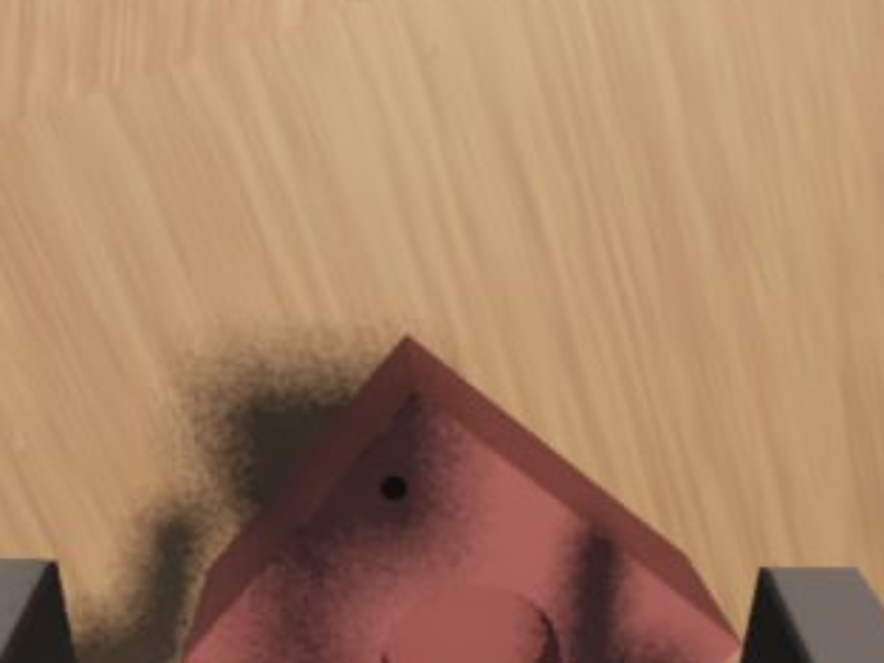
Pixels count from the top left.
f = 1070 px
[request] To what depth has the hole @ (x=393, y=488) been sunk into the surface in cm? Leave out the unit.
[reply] 0.6
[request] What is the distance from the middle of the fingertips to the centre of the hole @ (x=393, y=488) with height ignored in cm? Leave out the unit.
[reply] 1.7
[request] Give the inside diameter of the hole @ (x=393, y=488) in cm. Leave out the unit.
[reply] 0.5
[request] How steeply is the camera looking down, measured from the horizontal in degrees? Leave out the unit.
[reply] 75
